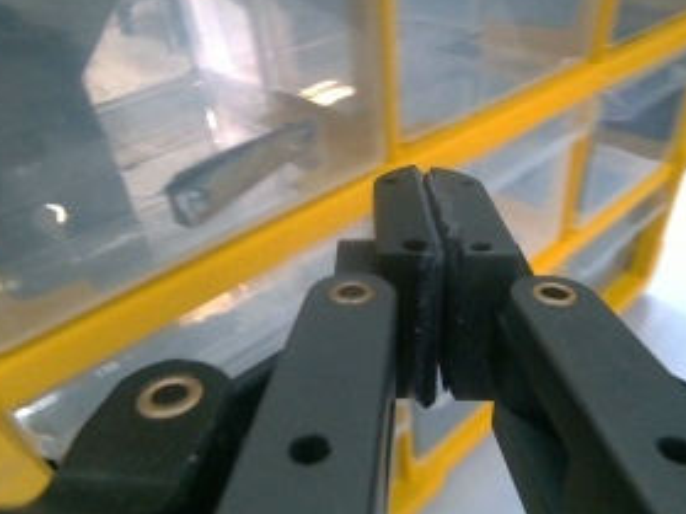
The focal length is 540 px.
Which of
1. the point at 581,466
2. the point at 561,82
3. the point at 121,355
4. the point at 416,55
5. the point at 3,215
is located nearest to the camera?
the point at 581,466

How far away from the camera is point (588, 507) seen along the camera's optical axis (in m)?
0.06

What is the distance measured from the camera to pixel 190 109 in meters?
0.12

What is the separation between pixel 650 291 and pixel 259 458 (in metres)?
0.44

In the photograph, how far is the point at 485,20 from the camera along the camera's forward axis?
0.17 m

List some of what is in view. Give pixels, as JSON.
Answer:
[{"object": "clear drawer", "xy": [111, 124]}]

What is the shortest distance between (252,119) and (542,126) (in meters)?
0.13

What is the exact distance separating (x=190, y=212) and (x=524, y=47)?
13.6 centimetres

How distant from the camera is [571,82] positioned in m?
0.21

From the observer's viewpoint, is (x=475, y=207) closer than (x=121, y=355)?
Yes

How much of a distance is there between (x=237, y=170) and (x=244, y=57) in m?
0.03

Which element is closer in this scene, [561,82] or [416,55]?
[416,55]

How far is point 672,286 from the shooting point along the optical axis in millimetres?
411

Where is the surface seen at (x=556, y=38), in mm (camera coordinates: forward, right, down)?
(201, 83, -85)

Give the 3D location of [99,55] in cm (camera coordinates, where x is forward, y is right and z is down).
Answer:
(10.6, -4.6, -3.9)

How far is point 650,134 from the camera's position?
0.29 metres

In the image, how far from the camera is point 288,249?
0.15m

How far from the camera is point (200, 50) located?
4.61 inches
